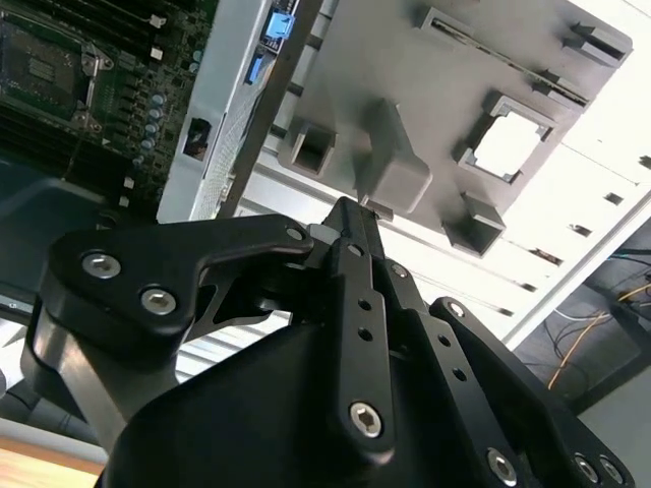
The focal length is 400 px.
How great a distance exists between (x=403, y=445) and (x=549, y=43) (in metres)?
0.339

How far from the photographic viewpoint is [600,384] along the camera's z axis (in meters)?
1.735

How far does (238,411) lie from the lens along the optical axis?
6.3 centimetres

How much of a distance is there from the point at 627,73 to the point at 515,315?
25.9 centimetres

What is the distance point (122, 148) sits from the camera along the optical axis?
34.7 cm

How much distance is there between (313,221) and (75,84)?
0.231 m

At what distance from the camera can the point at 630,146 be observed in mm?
351

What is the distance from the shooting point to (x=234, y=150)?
11.37 inches

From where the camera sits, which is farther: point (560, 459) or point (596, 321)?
point (596, 321)

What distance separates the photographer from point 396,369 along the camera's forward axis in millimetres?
89

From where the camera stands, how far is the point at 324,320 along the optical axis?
0.091 metres

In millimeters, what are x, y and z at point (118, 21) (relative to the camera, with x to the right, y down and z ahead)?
(-151, -162, 293)

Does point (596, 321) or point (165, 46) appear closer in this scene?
point (165, 46)

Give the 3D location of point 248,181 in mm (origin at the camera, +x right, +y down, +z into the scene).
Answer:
(-71, -57, 380)

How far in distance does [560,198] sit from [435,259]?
130 millimetres

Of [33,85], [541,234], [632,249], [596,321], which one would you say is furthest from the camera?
[596,321]

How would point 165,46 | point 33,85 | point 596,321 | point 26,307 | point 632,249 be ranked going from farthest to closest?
1. point 596,321
2. point 632,249
3. point 33,85
4. point 165,46
5. point 26,307

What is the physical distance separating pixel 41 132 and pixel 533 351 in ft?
5.823

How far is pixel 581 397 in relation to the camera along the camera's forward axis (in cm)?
178.7

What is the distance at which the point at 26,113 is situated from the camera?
0.333 meters

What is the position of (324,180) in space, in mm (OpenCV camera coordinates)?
(1, -56, 371)

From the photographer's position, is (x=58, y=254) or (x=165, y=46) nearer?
(x=58, y=254)

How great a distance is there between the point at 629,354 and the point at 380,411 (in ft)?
6.693
